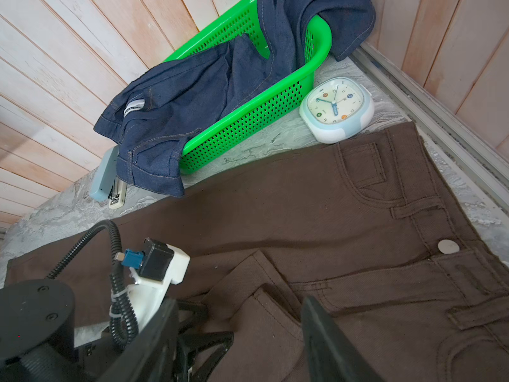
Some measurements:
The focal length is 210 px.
If the clock were moved slightly rightward in the frame, would it get farther from the pale button at (448, 247) in the image? Return JSON.
Answer: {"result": "no"}
With pixel x increasing to the right, is the image centre's x minus the clock's x-coordinate negative or positive? Return JSON.
Answer: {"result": "negative"}
Sorting objects by depth in ascending order, with depth measured from the camera, which comes last, the clock or the pale button at (448, 247)? Return JSON.
Answer: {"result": "the clock"}
